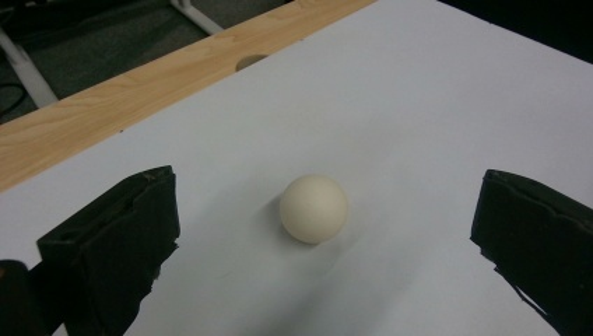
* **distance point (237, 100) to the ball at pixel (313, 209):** 141 mm
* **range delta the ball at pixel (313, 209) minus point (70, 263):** 110 mm
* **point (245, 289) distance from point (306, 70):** 206 mm
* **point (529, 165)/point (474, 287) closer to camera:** point (474, 287)
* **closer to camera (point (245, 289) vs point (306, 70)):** point (245, 289)
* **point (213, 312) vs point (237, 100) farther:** point (237, 100)
